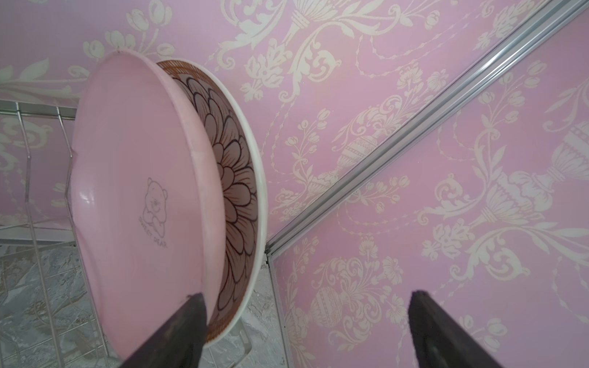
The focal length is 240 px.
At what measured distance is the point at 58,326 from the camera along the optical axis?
39.8cm

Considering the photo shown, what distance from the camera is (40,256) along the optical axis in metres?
0.426

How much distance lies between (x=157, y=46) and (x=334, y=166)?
15.15 inches

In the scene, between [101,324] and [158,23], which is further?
[158,23]

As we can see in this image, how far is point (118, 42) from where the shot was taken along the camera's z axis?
26.9cm

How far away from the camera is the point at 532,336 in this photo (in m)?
0.339

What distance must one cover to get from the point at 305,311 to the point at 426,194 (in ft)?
1.332

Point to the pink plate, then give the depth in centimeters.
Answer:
(137,194), 18.9 centimeters

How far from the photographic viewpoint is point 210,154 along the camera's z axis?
130 mm

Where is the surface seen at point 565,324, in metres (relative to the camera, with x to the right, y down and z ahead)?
(0.360, 0.175, 0.317)

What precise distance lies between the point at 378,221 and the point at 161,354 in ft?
1.706

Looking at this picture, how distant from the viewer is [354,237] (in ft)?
1.898

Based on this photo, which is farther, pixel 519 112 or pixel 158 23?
pixel 519 112

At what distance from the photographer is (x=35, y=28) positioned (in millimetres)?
244

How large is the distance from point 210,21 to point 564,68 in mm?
523

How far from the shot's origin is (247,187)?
14.4 cm

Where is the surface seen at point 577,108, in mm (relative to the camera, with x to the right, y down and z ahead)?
(420, -104, 332)

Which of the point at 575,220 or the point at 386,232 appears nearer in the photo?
the point at 575,220
